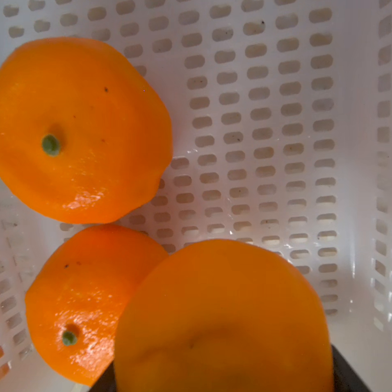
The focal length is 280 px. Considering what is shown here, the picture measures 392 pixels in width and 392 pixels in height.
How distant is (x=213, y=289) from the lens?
0.076 metres

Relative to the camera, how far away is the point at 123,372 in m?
0.075

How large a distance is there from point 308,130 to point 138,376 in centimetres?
13.6

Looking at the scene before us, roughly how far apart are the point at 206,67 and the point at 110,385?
14.3cm

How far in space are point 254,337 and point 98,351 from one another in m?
0.096

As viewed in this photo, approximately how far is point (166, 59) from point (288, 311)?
0.137 metres

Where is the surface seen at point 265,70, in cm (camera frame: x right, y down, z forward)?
(3.8, -6.3, 15.0)

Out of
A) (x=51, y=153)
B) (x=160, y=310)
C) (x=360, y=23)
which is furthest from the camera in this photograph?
(x=360, y=23)

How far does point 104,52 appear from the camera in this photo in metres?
0.120

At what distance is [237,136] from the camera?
15.9cm

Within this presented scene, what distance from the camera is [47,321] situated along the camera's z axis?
0.135m

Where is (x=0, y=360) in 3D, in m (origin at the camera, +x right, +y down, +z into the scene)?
(-0.115, 0.091, 0.168)

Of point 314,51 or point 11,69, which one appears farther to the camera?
point 314,51

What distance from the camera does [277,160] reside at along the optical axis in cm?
15.8

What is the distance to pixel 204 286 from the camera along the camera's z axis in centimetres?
7.7

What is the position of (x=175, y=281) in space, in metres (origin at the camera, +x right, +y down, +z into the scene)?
(-0.006, 0.024, 0.082)

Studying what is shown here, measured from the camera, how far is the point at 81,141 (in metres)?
0.114

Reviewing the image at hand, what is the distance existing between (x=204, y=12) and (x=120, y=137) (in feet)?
0.275

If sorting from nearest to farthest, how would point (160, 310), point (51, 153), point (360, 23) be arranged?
1. point (160, 310)
2. point (51, 153)
3. point (360, 23)

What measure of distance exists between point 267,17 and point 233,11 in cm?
1.8

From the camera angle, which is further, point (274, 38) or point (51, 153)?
point (274, 38)

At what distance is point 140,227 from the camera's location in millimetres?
180
